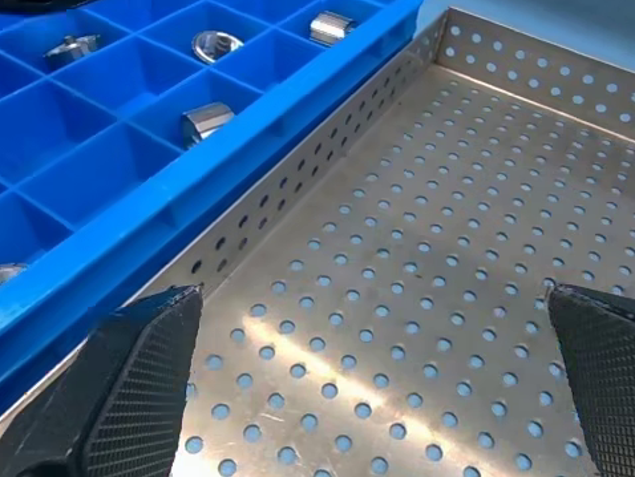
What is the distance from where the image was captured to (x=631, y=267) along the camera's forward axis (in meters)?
0.28

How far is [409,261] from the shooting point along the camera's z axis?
0.26 metres

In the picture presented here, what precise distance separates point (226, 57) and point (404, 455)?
0.736ft

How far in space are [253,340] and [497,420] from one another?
0.348 ft

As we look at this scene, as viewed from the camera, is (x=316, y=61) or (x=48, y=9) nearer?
(x=48, y=9)

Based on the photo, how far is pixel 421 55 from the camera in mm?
356

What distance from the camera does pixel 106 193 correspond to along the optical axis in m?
0.26

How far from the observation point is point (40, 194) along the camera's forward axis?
0.23m

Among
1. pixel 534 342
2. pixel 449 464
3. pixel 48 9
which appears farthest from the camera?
pixel 534 342

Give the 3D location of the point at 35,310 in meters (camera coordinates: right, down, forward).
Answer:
(-0.087, 0.022, 0.160)

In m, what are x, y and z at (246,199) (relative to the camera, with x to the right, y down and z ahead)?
(-0.031, -0.016, 0.227)

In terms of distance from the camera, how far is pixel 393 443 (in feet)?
0.66

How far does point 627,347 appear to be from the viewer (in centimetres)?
7.7

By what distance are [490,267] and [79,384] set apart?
0.23 meters

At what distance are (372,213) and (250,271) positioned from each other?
0.07 metres

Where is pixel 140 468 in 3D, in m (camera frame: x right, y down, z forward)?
(-0.024, 0.031, 0.070)

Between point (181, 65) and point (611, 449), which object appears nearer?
point (611, 449)

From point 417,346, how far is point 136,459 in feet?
0.58

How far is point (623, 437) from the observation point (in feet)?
0.25

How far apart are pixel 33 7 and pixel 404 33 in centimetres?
22.7

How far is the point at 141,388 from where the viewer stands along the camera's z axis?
2.81 inches

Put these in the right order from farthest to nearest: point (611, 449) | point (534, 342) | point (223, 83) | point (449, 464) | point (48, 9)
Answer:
point (223, 83)
point (534, 342)
point (449, 464)
point (48, 9)
point (611, 449)

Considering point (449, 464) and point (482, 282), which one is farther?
point (482, 282)
